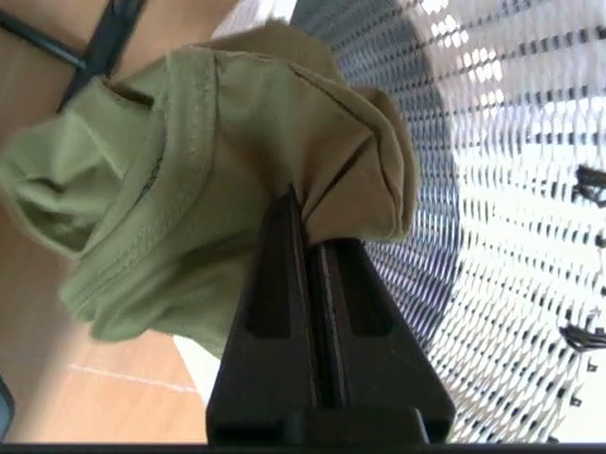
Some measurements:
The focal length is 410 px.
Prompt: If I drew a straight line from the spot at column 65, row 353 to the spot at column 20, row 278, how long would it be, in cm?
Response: roughly 13.6cm

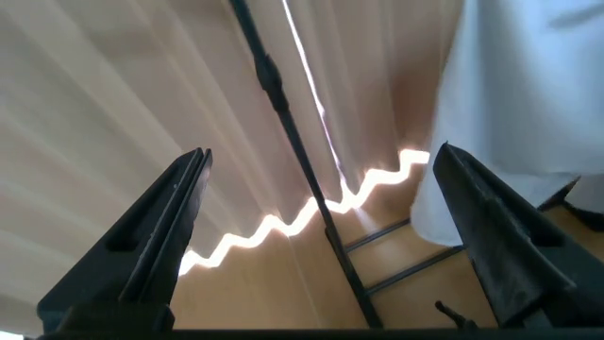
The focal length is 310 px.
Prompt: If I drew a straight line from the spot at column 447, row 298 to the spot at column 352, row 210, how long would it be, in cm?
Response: roughly 41.6cm

